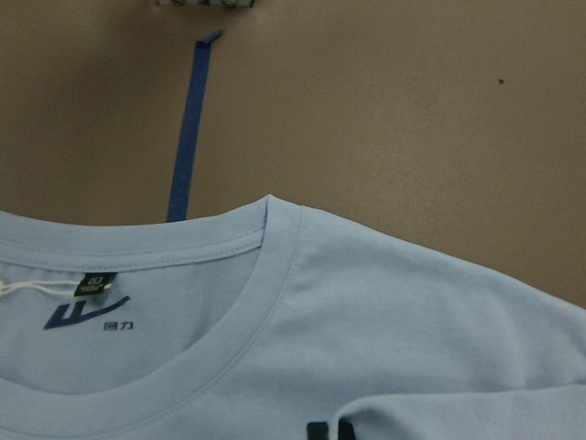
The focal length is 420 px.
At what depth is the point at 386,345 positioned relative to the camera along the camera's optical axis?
0.19m

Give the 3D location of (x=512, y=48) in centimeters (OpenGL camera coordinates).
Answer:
(14.1, 11.0, -27.4)

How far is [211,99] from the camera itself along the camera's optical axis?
0.25 metres

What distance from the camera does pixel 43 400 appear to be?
182 mm

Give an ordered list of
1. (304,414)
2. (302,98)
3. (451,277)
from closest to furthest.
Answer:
(304,414)
(451,277)
(302,98)

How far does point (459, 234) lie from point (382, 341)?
7.1 centimetres

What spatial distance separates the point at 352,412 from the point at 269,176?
123 millimetres

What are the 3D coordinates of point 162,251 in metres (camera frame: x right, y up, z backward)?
(-0.066, -0.016, -0.211)

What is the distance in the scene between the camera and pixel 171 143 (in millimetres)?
238

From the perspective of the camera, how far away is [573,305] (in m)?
0.20

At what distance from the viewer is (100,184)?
0.741 ft

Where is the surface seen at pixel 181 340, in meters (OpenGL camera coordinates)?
(-0.051, -0.056, -0.194)

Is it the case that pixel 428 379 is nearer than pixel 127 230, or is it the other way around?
pixel 428 379

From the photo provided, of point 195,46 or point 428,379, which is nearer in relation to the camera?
point 428,379

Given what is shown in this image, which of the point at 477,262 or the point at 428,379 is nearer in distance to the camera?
the point at 428,379

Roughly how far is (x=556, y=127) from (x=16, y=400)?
0.31 meters

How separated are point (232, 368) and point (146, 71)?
0.595 ft

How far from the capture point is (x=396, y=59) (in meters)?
0.27

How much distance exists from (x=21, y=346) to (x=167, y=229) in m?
0.08

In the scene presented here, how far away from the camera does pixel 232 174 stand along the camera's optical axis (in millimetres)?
231

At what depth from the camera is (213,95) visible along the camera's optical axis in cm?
25.2

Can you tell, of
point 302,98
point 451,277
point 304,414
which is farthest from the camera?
point 302,98
